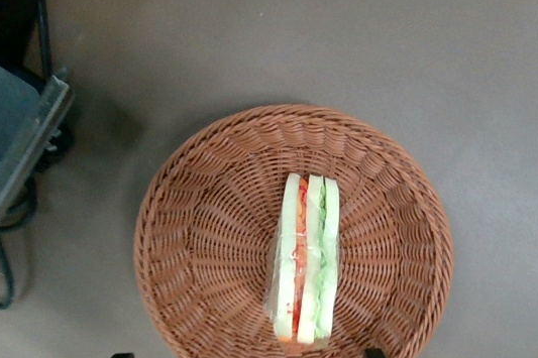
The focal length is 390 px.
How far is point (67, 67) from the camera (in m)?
0.383
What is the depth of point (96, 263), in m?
0.429
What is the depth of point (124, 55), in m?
0.378
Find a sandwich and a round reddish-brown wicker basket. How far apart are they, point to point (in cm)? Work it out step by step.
Sandwich: pixel (302, 296), depth ≈ 30.2 cm
Round reddish-brown wicker basket: pixel (207, 221), depth ≈ 40.0 cm
Offset across the image ≈ 11.4 cm
Depth offset = 40.0 - 30.2 = 9.8 cm
Distance = √(offset across the image² + depth offset²) = √(11.4² + 9.8²) = 15.0 cm
